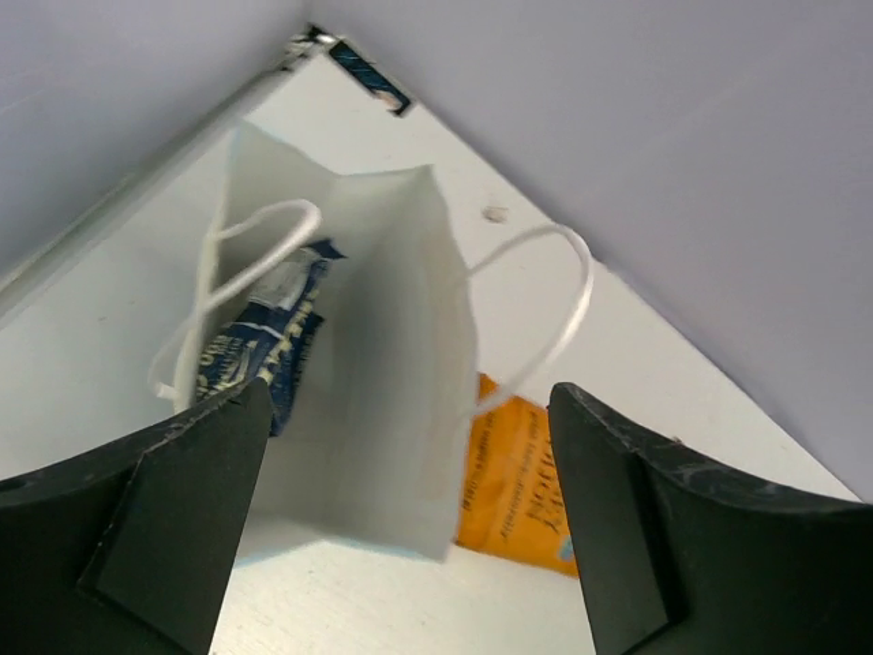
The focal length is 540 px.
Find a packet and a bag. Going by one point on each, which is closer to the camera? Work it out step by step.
Packet: at (513, 515), depth ≈ 50.1 cm
Bag: at (398, 269), depth ≈ 34.5 cm
Comparison: 34.5 < 50.1
Answer: bag
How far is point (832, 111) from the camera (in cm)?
41.5
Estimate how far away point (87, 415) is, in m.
0.43
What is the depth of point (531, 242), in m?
0.64
